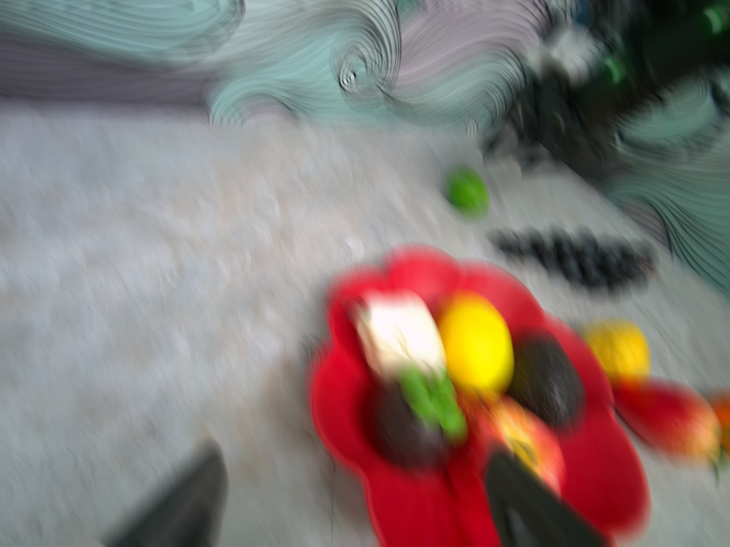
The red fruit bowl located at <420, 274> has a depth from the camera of 31.5 cm.
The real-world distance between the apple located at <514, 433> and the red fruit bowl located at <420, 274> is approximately 15.5 cm.
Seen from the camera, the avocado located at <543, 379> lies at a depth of 24.3 cm.
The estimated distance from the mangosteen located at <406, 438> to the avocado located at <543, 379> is 12.4 cm.
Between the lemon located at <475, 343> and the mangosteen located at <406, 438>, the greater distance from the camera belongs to the lemon.
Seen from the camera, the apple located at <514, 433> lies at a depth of 19.9 cm.
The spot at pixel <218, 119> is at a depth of 48.8 cm.
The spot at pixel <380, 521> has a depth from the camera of 16.8 cm.
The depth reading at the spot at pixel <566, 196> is 59.9 cm.
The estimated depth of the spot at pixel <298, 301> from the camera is 30.8 cm.
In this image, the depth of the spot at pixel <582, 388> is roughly 25.2 cm.
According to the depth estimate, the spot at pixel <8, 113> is 38.3 cm from the camera.
